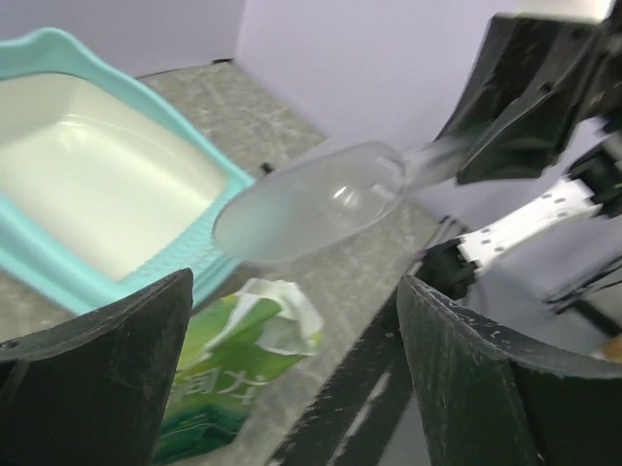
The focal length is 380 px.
**Camera-to-green bag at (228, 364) range?
a) 57.9 cm b) 30.9 cm**
b)

**what is distance of the scoop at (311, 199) to the camera
a) 21.2 cm b) 10.1 cm c) 44.6 cm**
a)

**does the gripper need to shift left to line up with the green bag
a) No b) Yes**
b)

**How much left-right adjustment before the fingers are lined up with the scoop?**
Right: 0.6 cm.

